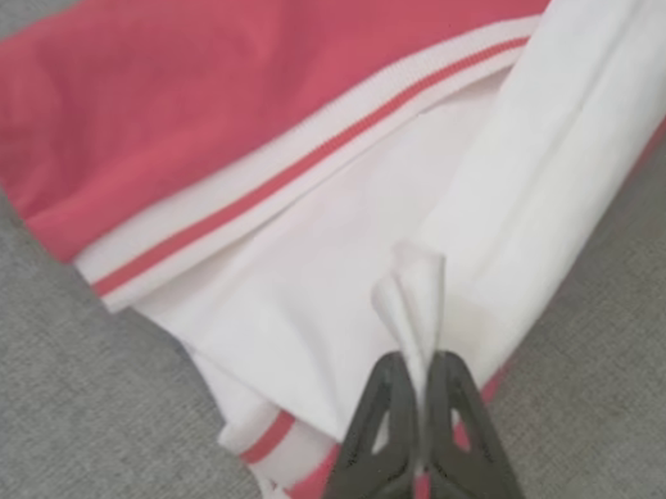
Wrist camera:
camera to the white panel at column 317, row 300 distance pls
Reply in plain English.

The z-distance from the camera to the white panel at column 317, row 300 is 14.6 centimeters.

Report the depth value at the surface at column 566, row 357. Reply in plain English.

The z-distance from the camera to the surface at column 566, row 357 is 16.0 centimeters.

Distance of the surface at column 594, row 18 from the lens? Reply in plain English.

From the lens, the surface at column 594, row 18 is about 15.1 centimeters away.

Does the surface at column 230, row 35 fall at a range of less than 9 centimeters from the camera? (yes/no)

no

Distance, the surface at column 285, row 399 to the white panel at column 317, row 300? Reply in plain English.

The distance from the surface at column 285, row 399 to the white panel at column 317, row 300 is 2.4 centimeters.

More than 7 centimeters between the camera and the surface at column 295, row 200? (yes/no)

yes

